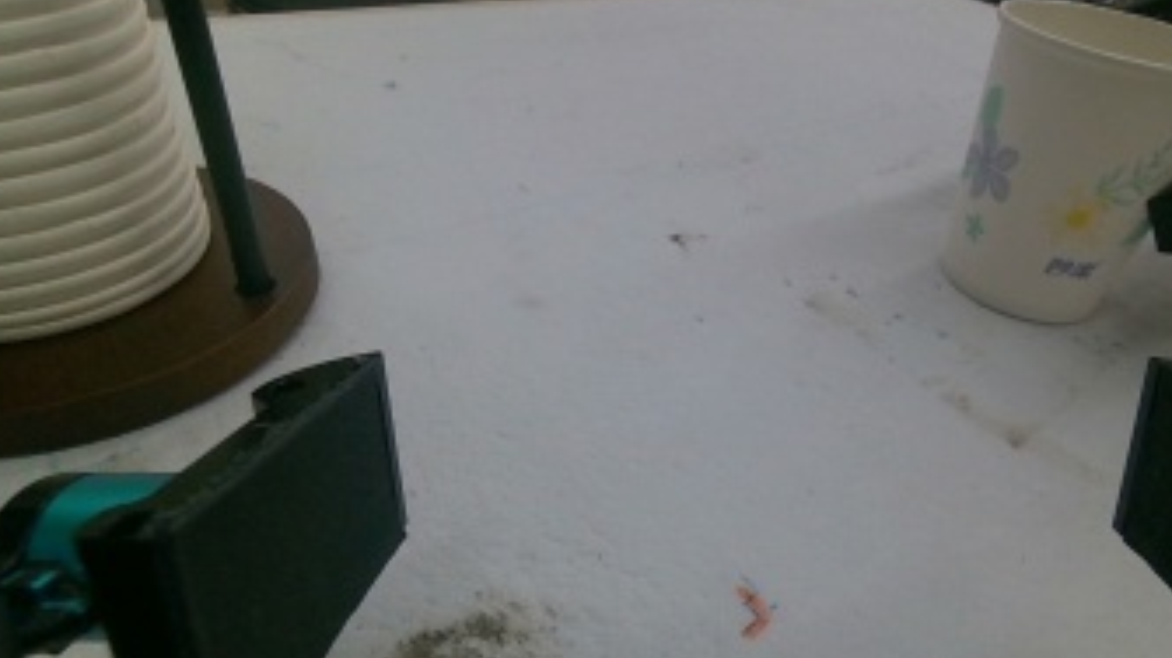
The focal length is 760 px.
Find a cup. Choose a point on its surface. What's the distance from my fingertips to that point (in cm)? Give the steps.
Where the fingertips would meet: at (759, 415), depth ~ 11.2 cm
Cup: at (1114, 89), depth ~ 19.0 cm
Forward = object depth - fingertip depth = 19.0 - 11.2 = 7.8 cm
Right of the fingertips ~ 9.7 cm
Down from the fingertips ~ -7.8 cm
Straight-line distance = sqrt(forward**2 + right**2 + down**2) = sqrt(7.8**2 + 9.7**2 + (-7.8)**2) = 14.7 cm
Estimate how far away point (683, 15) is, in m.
0.458
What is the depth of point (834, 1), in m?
0.547
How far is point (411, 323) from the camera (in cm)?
19.1
